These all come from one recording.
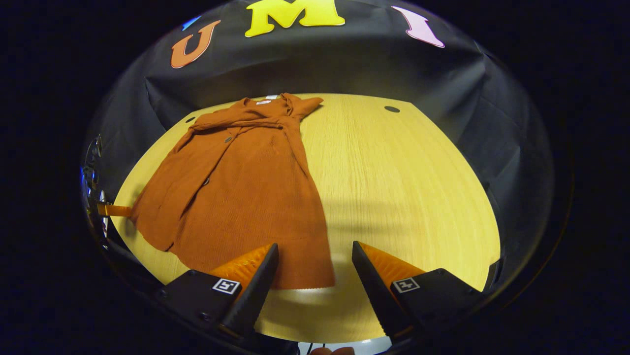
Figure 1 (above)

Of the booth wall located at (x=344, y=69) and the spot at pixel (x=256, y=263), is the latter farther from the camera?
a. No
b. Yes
a. No
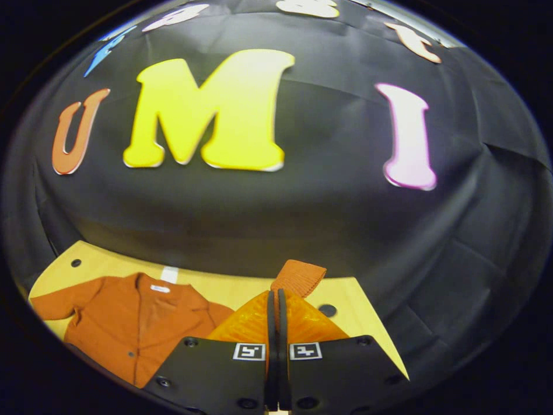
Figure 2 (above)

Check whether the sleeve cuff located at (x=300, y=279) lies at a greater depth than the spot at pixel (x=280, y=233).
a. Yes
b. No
b. No
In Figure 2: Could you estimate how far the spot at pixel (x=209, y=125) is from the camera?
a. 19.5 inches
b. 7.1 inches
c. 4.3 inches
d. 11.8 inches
d. 11.8 inches
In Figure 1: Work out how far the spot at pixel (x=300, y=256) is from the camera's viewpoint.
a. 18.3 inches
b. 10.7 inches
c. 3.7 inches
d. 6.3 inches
d. 6.3 inches
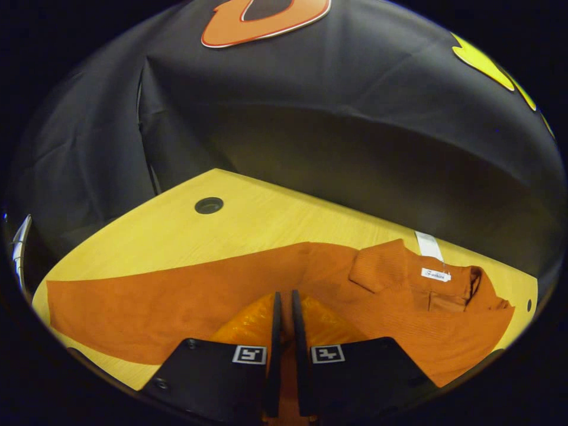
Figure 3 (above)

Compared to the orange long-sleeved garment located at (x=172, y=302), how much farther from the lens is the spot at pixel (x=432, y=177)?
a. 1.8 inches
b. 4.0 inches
a. 1.8 inches
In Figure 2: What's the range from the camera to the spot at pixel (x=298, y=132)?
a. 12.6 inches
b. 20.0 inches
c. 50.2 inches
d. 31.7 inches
a. 12.6 inches
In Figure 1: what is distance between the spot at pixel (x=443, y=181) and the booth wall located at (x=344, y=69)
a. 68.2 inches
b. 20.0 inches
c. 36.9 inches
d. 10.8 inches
b. 20.0 inches
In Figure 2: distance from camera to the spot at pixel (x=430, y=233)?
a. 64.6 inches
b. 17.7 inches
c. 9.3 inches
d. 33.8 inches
b. 17.7 inches
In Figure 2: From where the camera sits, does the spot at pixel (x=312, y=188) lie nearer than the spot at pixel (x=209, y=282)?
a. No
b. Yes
b. Yes
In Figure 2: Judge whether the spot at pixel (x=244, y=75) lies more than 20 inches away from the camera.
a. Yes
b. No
b. No
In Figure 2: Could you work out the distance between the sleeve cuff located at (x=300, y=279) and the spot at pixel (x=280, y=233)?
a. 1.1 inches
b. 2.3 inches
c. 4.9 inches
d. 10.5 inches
d. 10.5 inches
